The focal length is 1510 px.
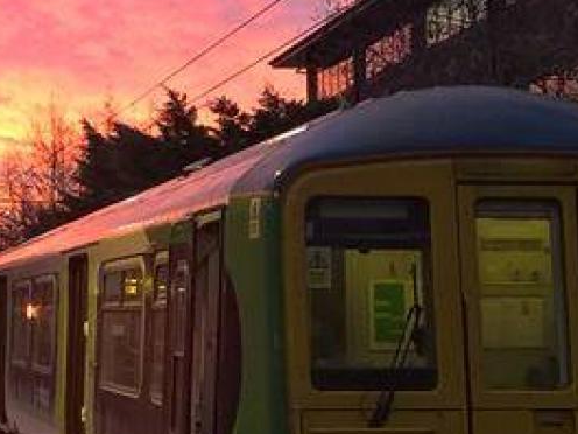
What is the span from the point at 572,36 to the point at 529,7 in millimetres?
977

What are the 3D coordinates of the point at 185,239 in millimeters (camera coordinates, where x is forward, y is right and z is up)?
(8030, -548, -121)

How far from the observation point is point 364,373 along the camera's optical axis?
6569 millimetres

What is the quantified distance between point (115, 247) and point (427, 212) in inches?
164

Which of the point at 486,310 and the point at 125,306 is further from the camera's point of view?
the point at 125,306

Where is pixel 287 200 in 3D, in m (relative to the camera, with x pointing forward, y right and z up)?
(6.62, -0.01, 0.07)

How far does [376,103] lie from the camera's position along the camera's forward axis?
7.69 meters

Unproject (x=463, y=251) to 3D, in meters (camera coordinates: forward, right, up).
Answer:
(6.78, 0.74, -0.15)

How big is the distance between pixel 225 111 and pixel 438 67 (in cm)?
2493

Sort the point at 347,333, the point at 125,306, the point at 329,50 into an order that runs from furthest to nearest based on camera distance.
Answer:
1. the point at 329,50
2. the point at 125,306
3. the point at 347,333

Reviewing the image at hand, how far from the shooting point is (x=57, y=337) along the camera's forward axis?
44.9ft

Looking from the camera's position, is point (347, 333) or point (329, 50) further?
point (329, 50)

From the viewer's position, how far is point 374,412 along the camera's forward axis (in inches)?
256

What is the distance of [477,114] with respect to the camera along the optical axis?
23.4 ft

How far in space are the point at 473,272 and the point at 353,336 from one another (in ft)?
1.96

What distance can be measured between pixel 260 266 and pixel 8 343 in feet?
39.7

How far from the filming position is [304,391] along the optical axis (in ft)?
21.2

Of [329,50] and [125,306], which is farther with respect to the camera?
[329,50]

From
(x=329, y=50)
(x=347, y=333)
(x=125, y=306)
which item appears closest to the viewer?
(x=347, y=333)

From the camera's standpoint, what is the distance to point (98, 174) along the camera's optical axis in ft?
170

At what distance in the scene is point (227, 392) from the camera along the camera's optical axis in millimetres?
6779

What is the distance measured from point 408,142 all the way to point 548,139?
2.09 feet

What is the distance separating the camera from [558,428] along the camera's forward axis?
6.72 metres
